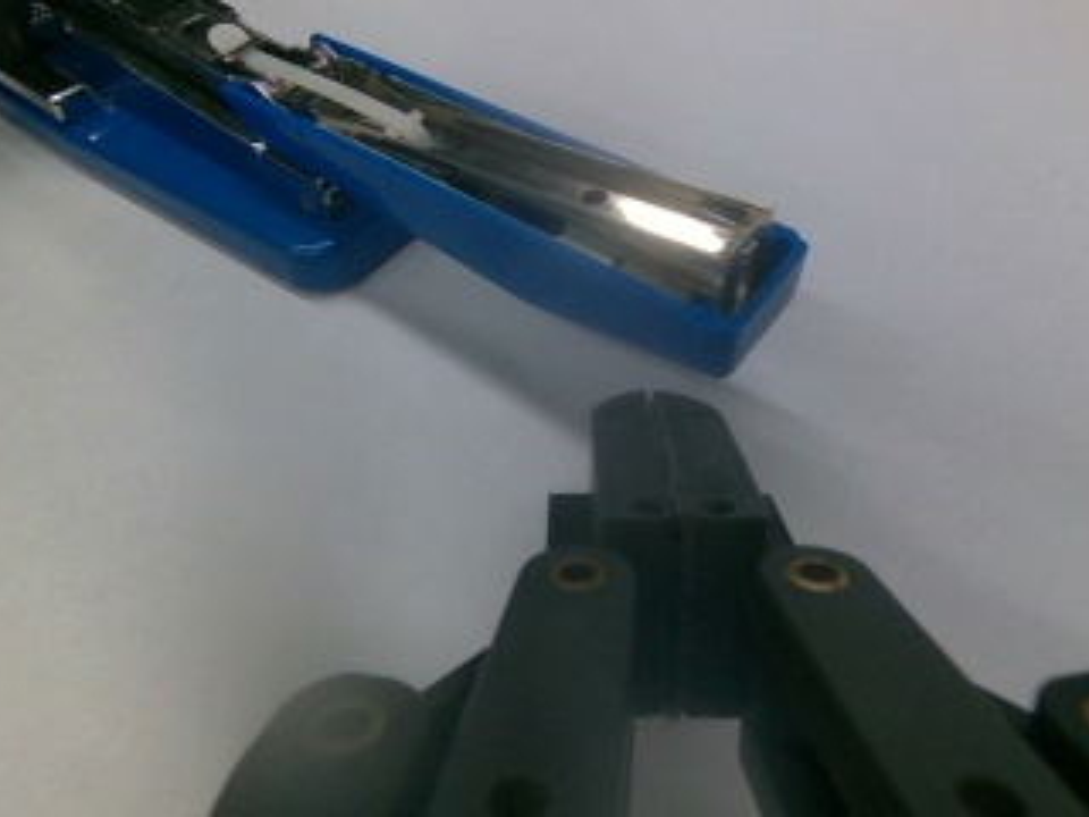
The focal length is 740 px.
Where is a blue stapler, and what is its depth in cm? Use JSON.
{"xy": [307, 151], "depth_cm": 14.1}
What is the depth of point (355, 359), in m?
0.143
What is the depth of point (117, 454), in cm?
13.1
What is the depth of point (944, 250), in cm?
15.9
